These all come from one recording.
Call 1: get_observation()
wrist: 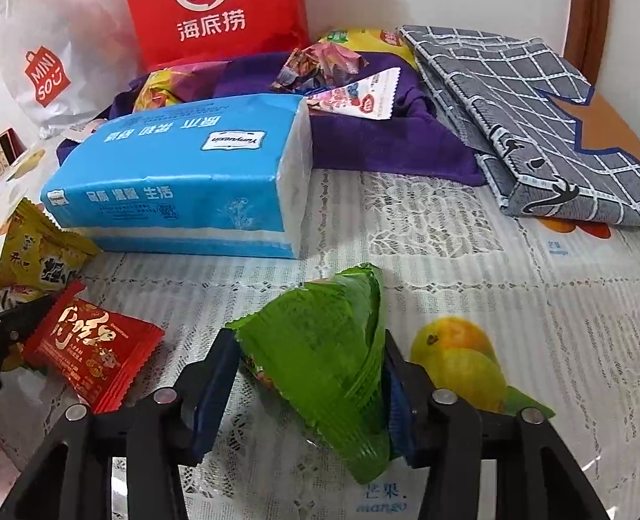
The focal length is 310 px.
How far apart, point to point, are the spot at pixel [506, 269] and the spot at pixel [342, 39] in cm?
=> Straight-line distance, the spot at pixel [506, 269] to the spot at pixel [342, 39]: 34.2 cm.
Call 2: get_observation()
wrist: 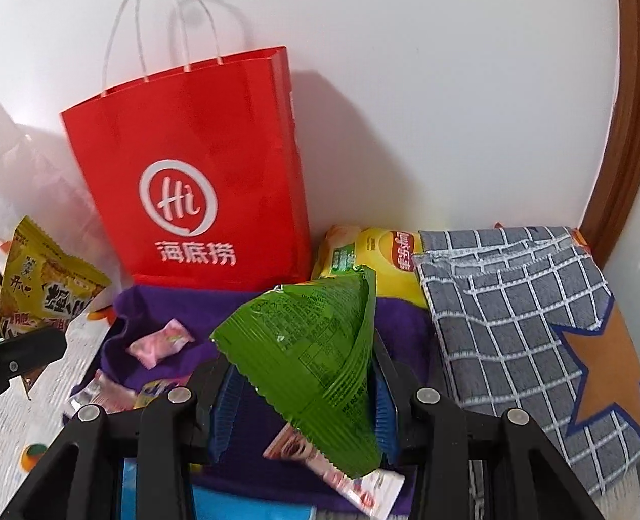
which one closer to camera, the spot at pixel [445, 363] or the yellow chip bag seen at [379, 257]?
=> When the spot at pixel [445, 363] and the yellow chip bag seen at [379, 257] are compared by distance to the camera, the closer is the spot at pixel [445, 363].
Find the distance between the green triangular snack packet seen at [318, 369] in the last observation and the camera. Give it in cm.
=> Looking through the camera, the green triangular snack packet seen at [318, 369] in the last observation is about 8.4 cm away.
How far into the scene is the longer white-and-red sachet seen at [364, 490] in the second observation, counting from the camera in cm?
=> Along the camera's viewing axis, the longer white-and-red sachet seen at [364, 490] in the second observation is 16.7 cm out.
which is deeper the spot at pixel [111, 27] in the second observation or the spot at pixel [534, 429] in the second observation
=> Of the spot at pixel [111, 27] in the second observation and the spot at pixel [534, 429] in the second observation, the one farther from the camera is the spot at pixel [111, 27] in the second observation.
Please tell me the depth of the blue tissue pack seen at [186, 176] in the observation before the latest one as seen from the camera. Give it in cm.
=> The distance from the camera to the blue tissue pack seen at [186, 176] in the observation before the latest one is 11.7 cm.
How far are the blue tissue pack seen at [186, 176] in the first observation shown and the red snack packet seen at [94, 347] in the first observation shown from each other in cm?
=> The direct distance between the blue tissue pack seen at [186, 176] in the first observation shown and the red snack packet seen at [94, 347] in the first observation shown works out to 8.4 cm.
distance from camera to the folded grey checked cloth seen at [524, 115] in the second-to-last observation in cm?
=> Seen from the camera, the folded grey checked cloth seen at [524, 115] in the second-to-last observation lies at a depth of 21.6 cm.
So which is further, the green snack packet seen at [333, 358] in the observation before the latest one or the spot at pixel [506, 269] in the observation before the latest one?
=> Between the green snack packet seen at [333, 358] in the observation before the latest one and the spot at pixel [506, 269] in the observation before the latest one, the more distant from the lens is the spot at pixel [506, 269] in the observation before the latest one.
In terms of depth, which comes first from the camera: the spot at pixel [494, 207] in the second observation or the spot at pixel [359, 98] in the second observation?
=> The spot at pixel [494, 207] in the second observation and the spot at pixel [359, 98] in the second observation differ in depth, and the closer of them is the spot at pixel [359, 98] in the second observation.
